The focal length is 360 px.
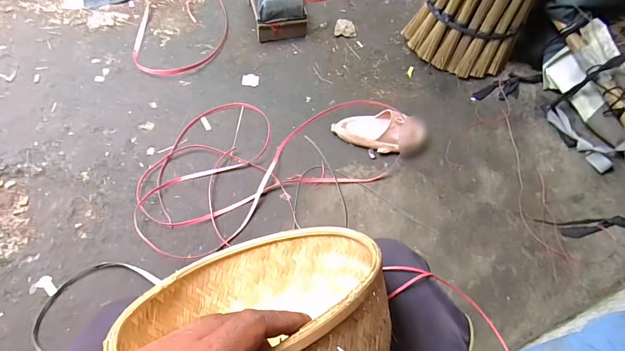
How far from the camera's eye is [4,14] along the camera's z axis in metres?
1.215

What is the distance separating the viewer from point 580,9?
955mm

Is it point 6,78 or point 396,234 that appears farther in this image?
point 6,78

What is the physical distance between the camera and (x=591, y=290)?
87.0 cm

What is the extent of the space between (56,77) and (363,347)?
1255 mm

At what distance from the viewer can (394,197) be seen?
0.987m

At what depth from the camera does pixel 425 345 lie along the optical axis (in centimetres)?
38.2

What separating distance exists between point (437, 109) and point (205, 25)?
0.853m

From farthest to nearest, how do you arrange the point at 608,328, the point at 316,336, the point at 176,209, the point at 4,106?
the point at 4,106, the point at 176,209, the point at 608,328, the point at 316,336

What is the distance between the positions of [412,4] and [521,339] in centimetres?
111.5

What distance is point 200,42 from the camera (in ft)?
3.987

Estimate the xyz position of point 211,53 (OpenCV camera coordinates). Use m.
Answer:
(-0.342, -0.410, 1.191)

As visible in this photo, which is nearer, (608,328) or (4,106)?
(608,328)

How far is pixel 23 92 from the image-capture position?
3.472 feet

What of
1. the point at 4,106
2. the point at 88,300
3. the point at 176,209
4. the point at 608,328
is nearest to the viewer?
the point at 608,328

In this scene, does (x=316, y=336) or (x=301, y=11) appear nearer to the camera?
(x=316, y=336)

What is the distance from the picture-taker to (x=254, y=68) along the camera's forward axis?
46.09 inches

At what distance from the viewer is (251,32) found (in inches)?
48.27

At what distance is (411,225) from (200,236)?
1.804 ft

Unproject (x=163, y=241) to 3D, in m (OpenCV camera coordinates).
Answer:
(-0.367, 0.161, 0.873)

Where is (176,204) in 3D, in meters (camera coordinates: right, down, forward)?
(-0.358, 0.076, 0.930)

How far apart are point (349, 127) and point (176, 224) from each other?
0.546 meters

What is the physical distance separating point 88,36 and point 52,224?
0.681 m
